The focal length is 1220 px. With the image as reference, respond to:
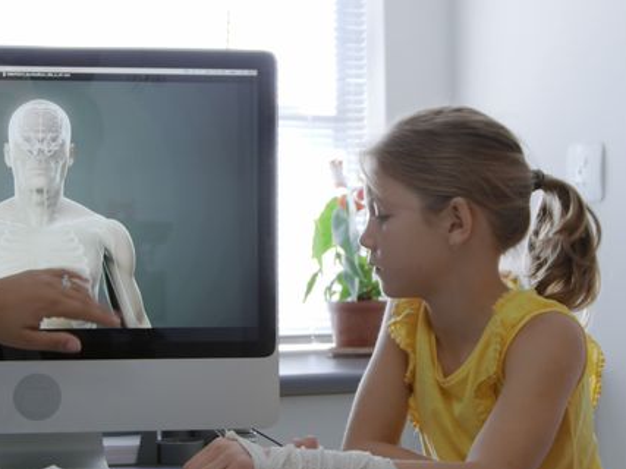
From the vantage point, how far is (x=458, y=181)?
5.46 ft

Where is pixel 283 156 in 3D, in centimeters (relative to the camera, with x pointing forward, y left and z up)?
(329, 8, 21)

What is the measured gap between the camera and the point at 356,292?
288cm

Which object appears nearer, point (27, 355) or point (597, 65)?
point (27, 355)

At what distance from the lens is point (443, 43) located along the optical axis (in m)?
3.37

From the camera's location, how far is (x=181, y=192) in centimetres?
149

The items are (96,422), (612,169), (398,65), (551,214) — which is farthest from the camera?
(398,65)

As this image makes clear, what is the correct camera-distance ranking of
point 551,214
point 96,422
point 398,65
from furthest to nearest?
1. point 398,65
2. point 551,214
3. point 96,422

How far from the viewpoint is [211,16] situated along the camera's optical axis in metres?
3.25

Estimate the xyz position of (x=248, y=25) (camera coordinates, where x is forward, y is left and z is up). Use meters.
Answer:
(3.28, 0.17, 0.56)

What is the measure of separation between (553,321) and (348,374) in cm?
108

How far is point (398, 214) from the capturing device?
1677 mm

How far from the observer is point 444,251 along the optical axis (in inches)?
64.9

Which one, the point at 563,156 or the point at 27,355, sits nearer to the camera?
the point at 27,355

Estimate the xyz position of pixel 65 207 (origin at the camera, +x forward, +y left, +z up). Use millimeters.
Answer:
(1465, 292, 32)

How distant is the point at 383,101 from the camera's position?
3.31 meters

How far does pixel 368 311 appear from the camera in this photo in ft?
9.33

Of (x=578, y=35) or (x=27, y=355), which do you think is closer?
(x=27, y=355)

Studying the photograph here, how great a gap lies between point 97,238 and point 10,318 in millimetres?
160

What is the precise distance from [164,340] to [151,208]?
0.53ft

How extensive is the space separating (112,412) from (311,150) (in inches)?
77.0

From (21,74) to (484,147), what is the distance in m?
0.63

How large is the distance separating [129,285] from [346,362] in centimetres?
136
